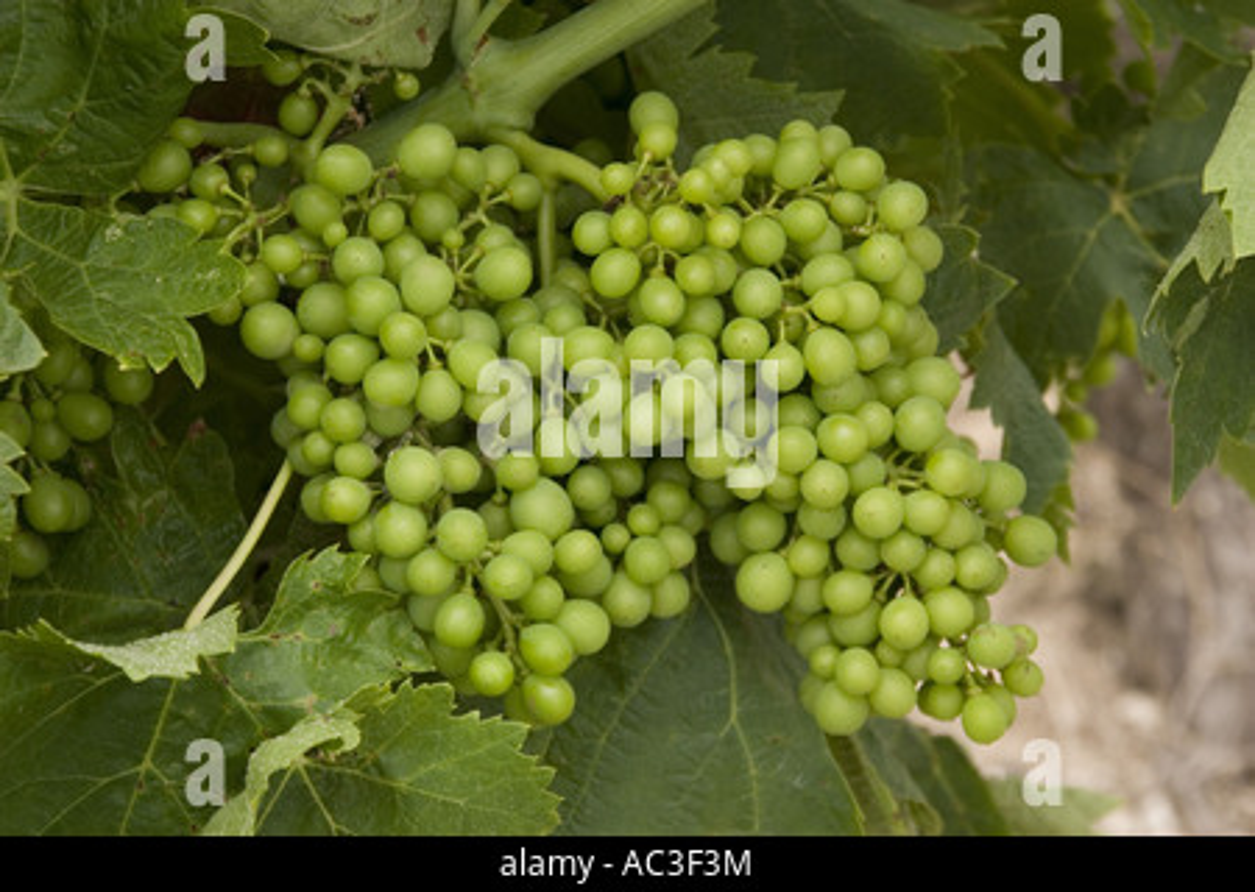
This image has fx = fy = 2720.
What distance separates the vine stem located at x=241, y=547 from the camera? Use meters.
approximately 0.622 m
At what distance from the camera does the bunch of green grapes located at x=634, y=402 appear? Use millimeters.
approximately 596 mm
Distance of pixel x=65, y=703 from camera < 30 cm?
nope
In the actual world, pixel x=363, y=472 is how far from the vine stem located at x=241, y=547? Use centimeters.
approximately 3.9 cm
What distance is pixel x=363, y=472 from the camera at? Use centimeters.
approximately 60.4 cm
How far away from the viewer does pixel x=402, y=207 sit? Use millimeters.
approximately 620 mm
